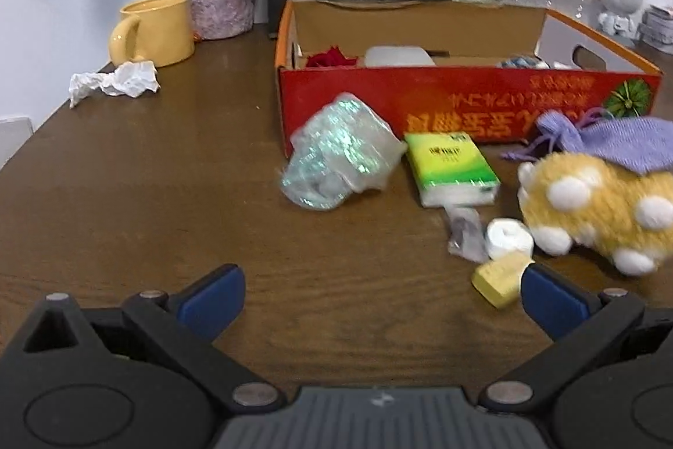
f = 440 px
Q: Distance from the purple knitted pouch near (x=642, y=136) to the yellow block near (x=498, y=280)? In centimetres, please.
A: approx. 13.3 cm
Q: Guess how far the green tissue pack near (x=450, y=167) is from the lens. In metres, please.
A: approx. 0.281 m
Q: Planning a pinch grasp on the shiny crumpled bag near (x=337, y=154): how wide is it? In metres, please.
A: approx. 0.072 m
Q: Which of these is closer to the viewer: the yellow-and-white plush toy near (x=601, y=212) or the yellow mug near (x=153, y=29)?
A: the yellow-and-white plush toy
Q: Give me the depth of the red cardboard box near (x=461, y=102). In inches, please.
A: approx. 12.3 in
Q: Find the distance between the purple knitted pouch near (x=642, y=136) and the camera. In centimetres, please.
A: approx. 23.9 cm
